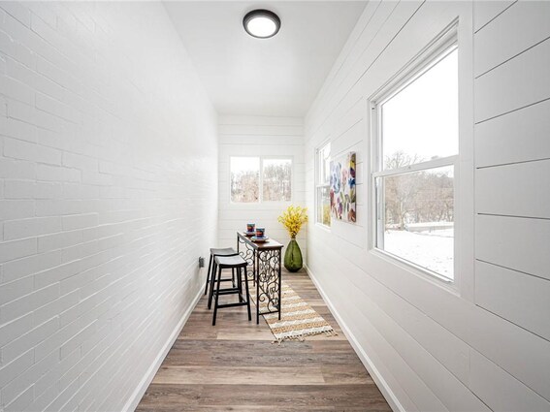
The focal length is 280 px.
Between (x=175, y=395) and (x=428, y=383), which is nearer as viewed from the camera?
(x=428, y=383)

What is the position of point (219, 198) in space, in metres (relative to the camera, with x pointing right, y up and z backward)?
(-0.98, 0.14, -4.82)

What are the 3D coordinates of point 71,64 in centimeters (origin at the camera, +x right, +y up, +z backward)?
(-79, 55, -104)

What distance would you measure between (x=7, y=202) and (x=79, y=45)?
72cm

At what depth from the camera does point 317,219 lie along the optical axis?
4212mm

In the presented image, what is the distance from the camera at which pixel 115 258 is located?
1.39m

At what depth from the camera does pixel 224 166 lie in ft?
15.9

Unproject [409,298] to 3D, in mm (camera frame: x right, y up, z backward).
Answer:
(721, -495, -1528)

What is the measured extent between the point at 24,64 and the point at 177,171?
162 cm

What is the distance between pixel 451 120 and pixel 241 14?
179cm

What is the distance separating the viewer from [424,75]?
153 cm

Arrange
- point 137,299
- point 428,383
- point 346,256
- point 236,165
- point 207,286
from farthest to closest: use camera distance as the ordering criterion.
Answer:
point 236,165 → point 207,286 → point 346,256 → point 137,299 → point 428,383

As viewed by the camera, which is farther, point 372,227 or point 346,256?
point 346,256

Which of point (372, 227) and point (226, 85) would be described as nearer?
point (372, 227)

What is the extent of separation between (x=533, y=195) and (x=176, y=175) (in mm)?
2272

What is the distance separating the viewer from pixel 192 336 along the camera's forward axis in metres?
2.45

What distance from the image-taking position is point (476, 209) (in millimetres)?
1086

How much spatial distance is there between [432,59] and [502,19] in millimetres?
469

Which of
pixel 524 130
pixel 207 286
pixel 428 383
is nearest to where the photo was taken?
pixel 524 130

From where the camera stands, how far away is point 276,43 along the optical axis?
2605 mm

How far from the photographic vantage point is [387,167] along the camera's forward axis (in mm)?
1936

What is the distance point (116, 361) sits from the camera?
1408 mm

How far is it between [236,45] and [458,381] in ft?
9.53
